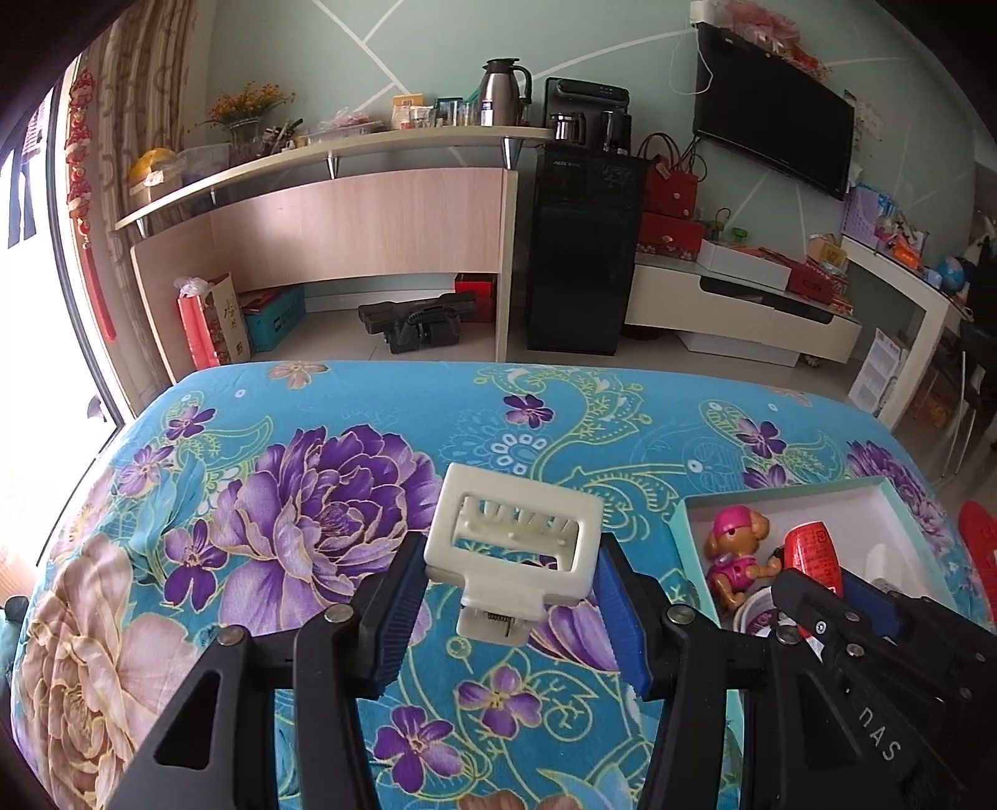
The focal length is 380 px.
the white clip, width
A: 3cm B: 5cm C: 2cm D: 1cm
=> B
